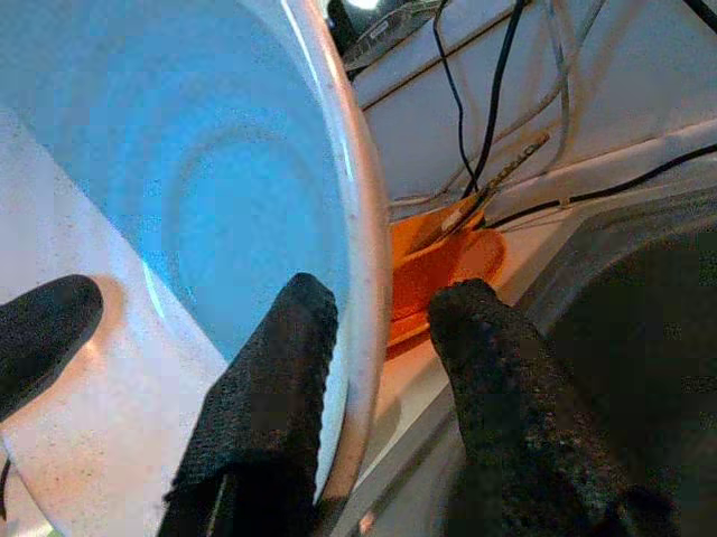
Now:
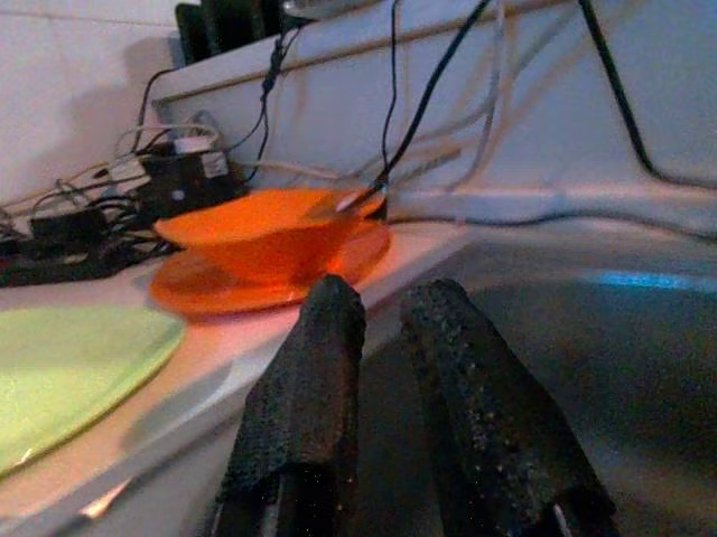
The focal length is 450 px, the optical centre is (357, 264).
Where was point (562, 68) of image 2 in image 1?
[630, 18]
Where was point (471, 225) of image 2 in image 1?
[577, 202]
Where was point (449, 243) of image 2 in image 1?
[560, 227]
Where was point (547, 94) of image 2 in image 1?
[620, 49]
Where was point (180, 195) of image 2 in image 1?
hidden
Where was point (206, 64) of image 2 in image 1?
hidden
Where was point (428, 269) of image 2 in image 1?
[551, 258]
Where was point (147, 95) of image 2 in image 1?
hidden
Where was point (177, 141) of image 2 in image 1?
hidden
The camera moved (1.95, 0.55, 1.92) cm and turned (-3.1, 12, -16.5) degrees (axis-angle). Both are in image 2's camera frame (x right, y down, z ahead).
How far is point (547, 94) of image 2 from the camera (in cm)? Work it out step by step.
Same point in image 1: (620, 49)
Lens distortion: small
Corrected for the turn = (620, 49) rotated by (3.1, -12, 16.5) degrees = (558, 108)
Disparity in y = 108 - 94 = 14 px
Pixels from centre = 108 - 264 = -156 px
Depth = (focal length · move down - pixels from centre · move ahead) / disparity = (450 · 0.55 - (-156) · 1.92) / 14 = (247.5 - (-299.52)) / 14 = 547.02 / 14 = 39.1 cm
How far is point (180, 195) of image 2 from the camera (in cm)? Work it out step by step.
Same point in image 1: hidden, so can't triangulate
Estimated depth ≈ 64.3 cm
